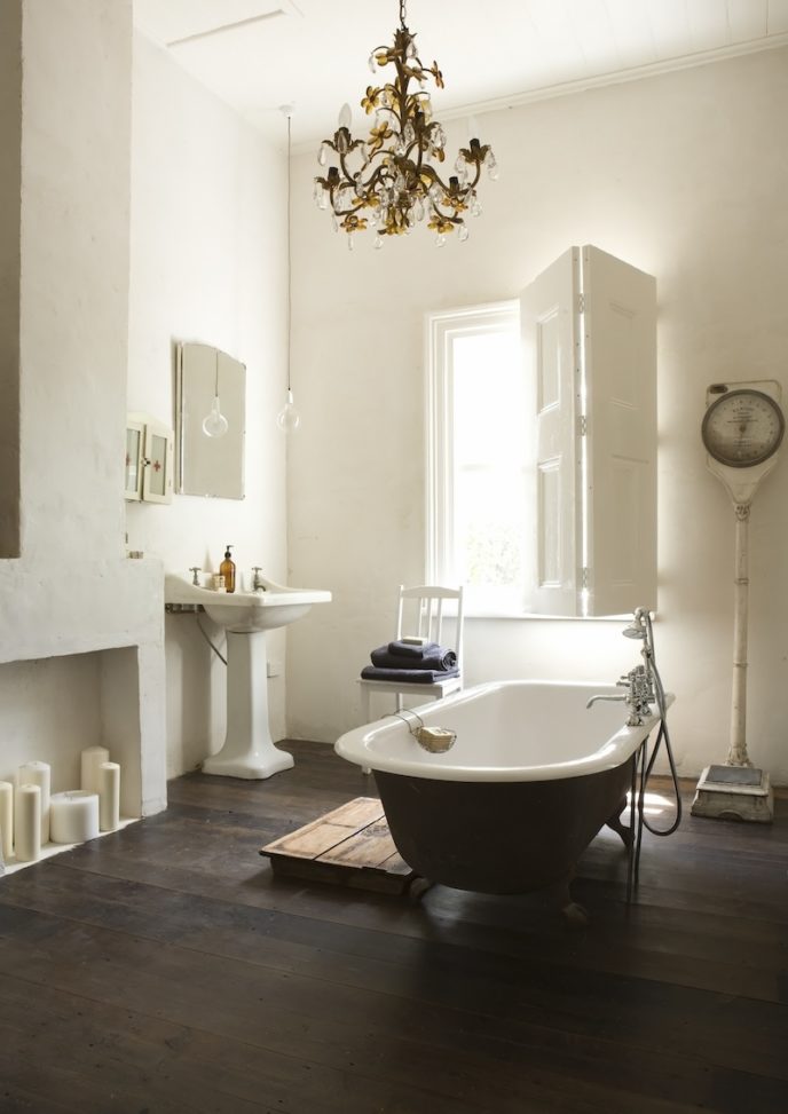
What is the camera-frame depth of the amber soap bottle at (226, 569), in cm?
435.2
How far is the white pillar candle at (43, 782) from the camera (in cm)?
316.4
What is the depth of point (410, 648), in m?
4.13
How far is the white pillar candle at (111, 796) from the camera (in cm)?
337.1
